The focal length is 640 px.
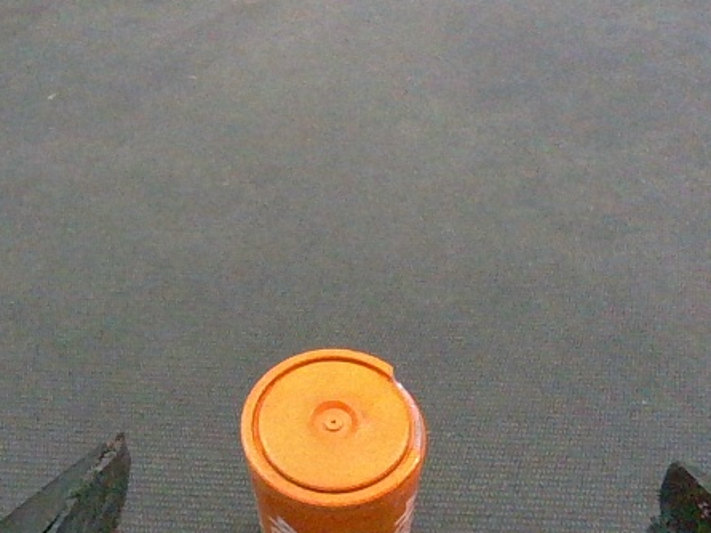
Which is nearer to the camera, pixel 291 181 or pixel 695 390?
pixel 695 390

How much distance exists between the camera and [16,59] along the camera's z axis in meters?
0.519

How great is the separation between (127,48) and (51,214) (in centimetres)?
23.9

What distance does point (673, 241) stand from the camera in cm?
34.3

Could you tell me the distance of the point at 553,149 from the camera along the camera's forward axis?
41.5cm

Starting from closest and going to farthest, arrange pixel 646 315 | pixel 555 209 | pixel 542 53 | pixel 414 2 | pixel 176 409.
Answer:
pixel 176 409 → pixel 646 315 → pixel 555 209 → pixel 542 53 → pixel 414 2

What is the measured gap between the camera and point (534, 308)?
302 mm

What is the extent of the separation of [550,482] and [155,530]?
5.57 inches

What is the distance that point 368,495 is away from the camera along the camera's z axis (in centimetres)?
14.1

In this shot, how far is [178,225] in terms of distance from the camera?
1.135 ft

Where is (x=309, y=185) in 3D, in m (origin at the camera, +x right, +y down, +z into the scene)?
(-0.027, -0.046, 0.378)

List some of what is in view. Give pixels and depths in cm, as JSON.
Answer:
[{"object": "upright orange cap", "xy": [334, 481], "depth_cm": 14.2}]

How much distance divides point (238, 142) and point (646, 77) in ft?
1.000

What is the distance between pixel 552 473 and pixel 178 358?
0.516ft

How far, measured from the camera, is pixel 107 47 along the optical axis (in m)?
0.539

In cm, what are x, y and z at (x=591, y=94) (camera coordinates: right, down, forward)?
(16.5, -12.0, 47.4)

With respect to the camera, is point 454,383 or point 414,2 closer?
point 454,383

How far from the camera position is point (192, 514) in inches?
8.53
